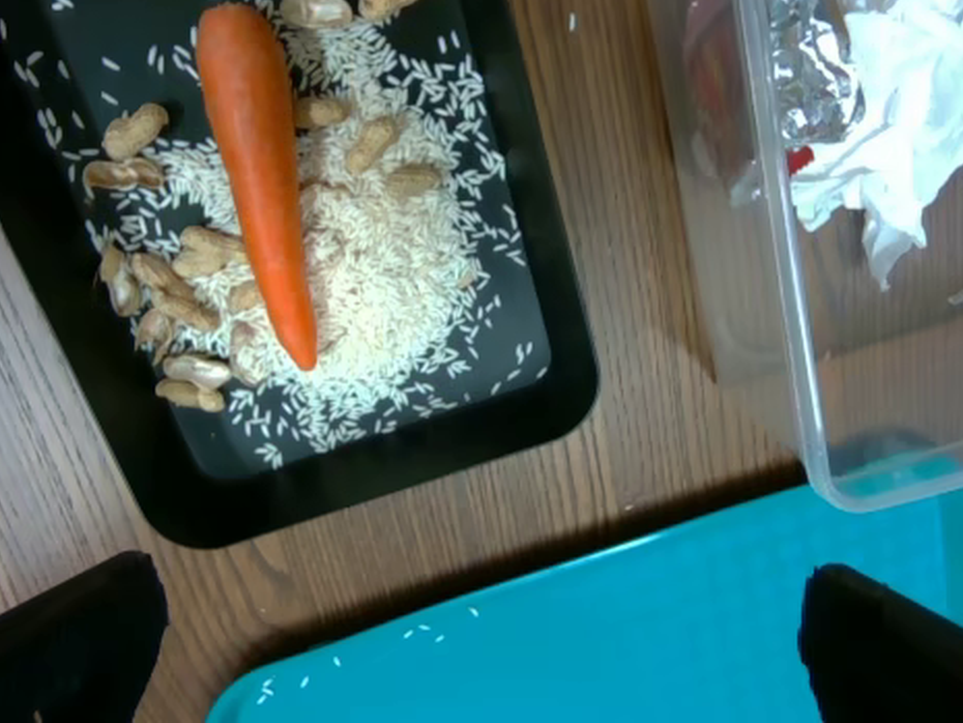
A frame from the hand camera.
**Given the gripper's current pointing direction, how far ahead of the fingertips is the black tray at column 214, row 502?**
0.161 meters.

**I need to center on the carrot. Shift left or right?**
Left.

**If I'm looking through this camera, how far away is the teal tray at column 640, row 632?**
0.354 meters.

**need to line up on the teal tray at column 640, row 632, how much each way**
Right: 0.083 meters, then down: 0.216 meters.

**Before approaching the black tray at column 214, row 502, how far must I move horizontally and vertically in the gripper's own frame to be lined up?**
Left: 0.117 meters, then down: 0.114 meters.

